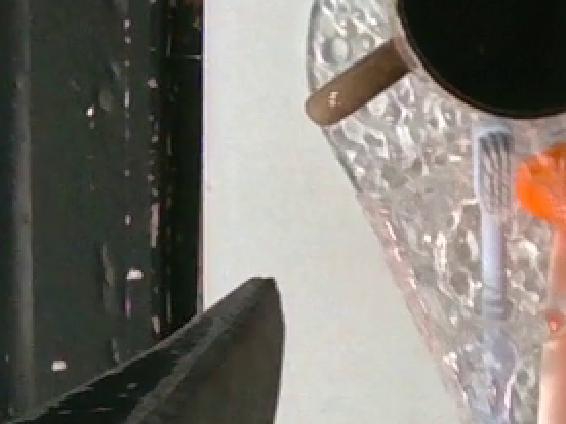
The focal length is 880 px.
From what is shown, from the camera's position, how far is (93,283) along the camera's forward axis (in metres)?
0.305

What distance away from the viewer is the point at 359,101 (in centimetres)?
22.1

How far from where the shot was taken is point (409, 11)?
0.209 m

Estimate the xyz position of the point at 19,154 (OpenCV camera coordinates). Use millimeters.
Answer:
(-82, -19, 300)

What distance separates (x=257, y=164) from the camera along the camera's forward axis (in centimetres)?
30.4

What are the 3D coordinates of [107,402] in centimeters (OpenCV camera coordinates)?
(-1.7, 2.0, 9.6)

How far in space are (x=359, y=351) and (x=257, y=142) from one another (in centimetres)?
8.1

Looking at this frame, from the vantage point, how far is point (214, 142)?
0.303m

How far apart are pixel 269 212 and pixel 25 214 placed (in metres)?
0.077

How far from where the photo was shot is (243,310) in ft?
0.411

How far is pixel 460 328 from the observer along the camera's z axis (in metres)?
0.225

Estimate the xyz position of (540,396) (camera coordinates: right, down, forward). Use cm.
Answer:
(6.8, 4.9, 22.7)

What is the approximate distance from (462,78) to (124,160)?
125mm

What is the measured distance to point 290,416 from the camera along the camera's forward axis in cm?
31.4

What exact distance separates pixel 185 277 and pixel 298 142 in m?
0.060

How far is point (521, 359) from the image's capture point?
225 mm
